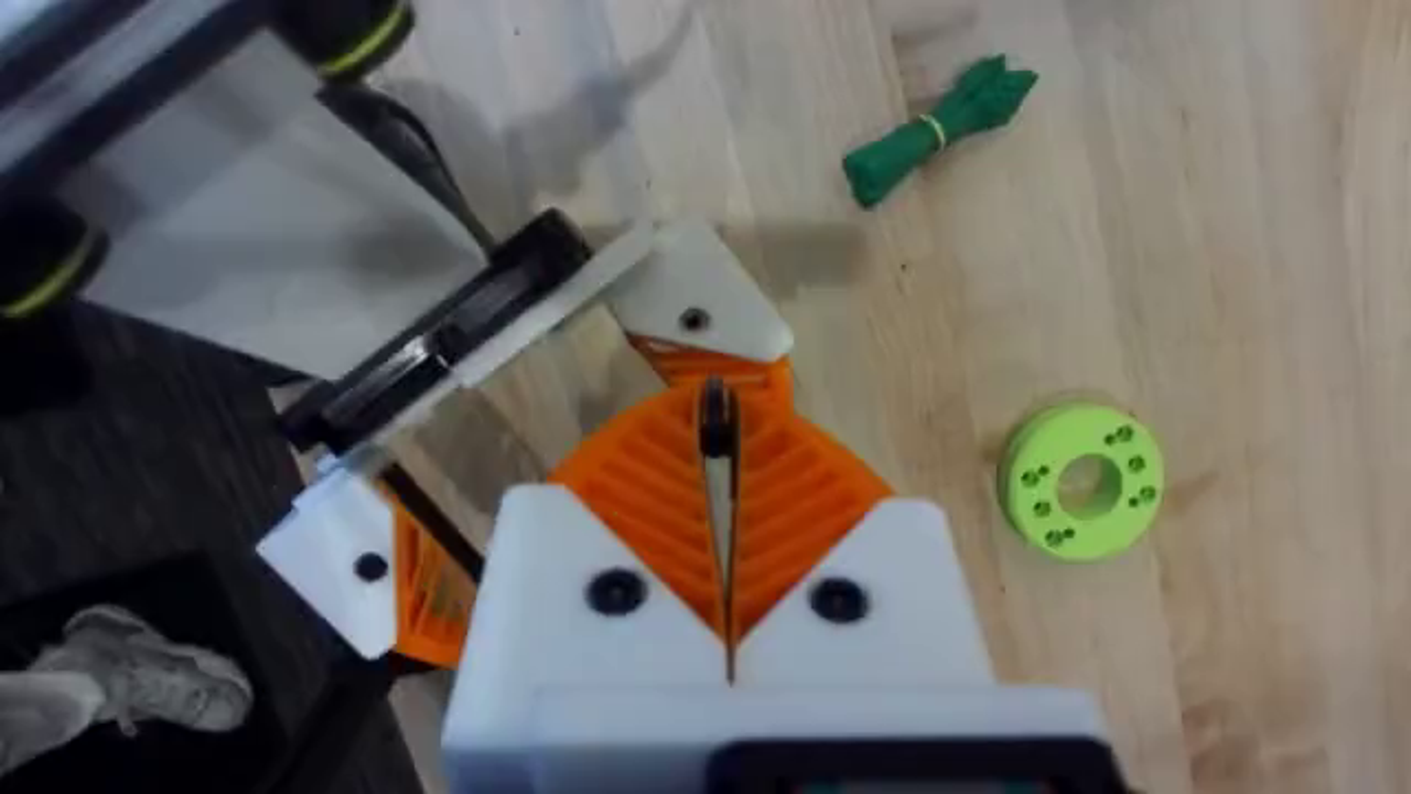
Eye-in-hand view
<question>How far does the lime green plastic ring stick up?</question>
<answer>2.1cm</answer>
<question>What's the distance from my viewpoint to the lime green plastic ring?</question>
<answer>44.5cm</answer>
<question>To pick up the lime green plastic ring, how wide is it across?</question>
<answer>9.1cm</answer>
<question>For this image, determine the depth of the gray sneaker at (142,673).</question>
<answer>129.3cm</answer>
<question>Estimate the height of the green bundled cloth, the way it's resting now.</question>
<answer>2.8cm</answer>
